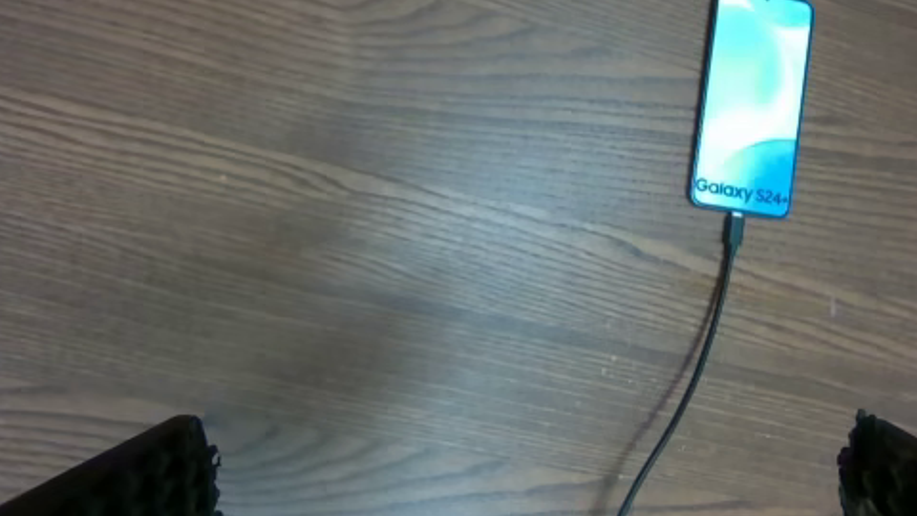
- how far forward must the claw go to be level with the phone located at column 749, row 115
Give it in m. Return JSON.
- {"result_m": 0.351}
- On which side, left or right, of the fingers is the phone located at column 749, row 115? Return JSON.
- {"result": "right"}
